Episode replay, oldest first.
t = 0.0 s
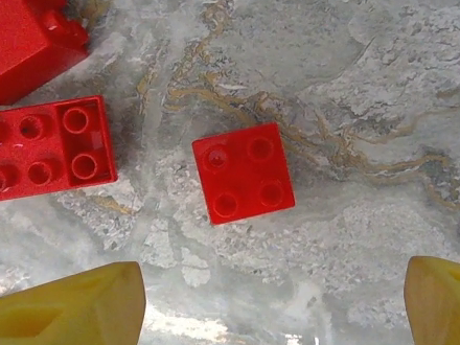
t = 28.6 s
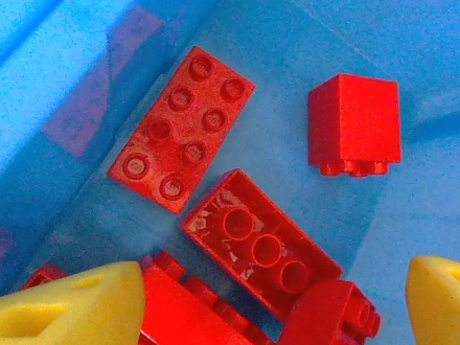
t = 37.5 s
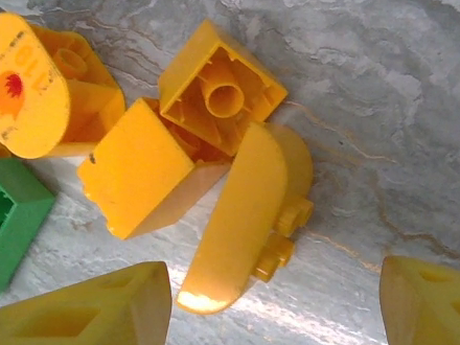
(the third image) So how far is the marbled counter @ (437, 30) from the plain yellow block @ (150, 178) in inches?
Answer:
4.2 in.
